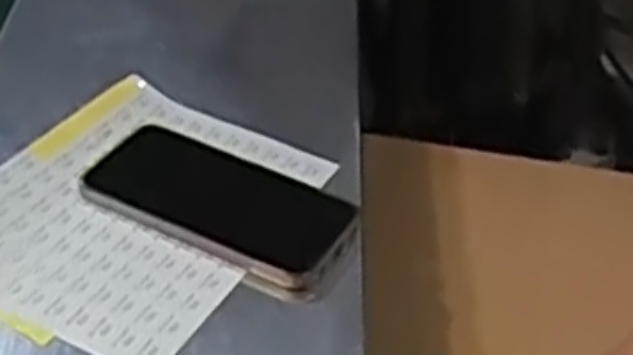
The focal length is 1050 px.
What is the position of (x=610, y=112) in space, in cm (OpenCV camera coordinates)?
(36.2, -8.0, 127.1)

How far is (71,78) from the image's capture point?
72.5cm

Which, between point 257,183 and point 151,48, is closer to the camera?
point 257,183

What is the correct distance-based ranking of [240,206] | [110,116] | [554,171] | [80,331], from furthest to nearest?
[554,171] > [110,116] > [240,206] > [80,331]

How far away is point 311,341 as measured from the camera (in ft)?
1.90

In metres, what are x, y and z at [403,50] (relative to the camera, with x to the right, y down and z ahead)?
(0.093, -0.136, 1.121)

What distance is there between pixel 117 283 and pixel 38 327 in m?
0.05

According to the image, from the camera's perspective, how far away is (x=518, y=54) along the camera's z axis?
106.6 centimetres

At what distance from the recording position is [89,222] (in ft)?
2.04

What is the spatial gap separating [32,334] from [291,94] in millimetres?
274

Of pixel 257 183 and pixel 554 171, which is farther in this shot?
pixel 554 171

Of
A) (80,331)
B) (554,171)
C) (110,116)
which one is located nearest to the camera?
(80,331)

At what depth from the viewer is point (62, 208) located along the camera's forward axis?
628mm

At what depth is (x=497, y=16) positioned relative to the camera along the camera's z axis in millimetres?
1038

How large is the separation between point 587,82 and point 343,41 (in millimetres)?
514

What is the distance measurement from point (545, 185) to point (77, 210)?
37.7 centimetres

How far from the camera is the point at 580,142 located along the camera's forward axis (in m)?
1.33

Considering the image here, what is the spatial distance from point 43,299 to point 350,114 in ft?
0.80

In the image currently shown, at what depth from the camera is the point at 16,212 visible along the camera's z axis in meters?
0.62

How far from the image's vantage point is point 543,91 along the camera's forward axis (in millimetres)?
1169

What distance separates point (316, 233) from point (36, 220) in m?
0.16

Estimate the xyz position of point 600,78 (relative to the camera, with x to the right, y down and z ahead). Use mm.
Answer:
(341, -118, 1239)
